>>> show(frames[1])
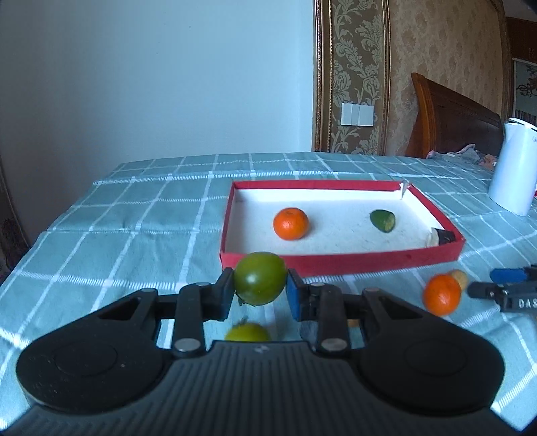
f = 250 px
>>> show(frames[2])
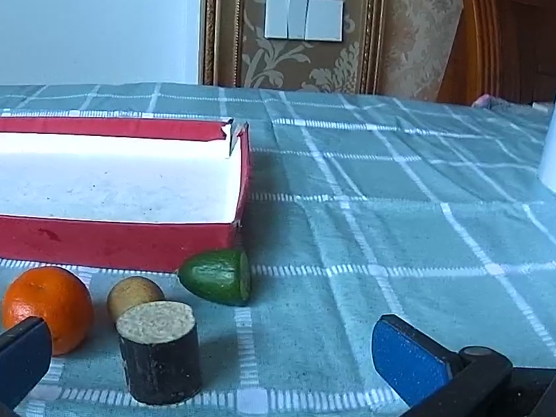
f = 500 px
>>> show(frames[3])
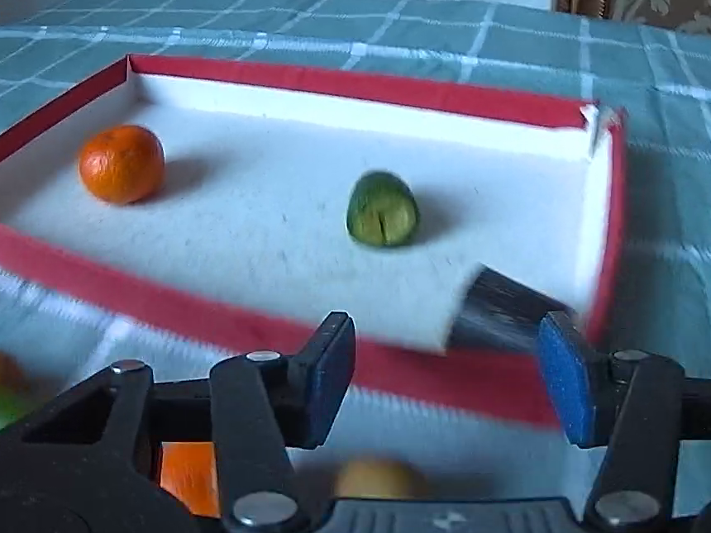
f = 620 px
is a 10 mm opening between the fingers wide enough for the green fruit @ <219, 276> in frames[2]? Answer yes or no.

no

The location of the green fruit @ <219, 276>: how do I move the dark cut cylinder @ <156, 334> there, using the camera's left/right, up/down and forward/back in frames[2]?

right: 26 mm; up: 14 mm; forward: 65 mm

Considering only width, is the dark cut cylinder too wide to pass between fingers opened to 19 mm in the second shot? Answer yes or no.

yes

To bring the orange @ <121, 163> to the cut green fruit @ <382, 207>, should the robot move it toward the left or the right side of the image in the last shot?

right

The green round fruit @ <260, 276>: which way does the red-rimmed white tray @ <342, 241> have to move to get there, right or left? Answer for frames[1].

left

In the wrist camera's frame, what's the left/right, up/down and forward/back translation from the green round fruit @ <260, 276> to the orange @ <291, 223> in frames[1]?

right: 37 mm; up: 21 mm; forward: 167 mm

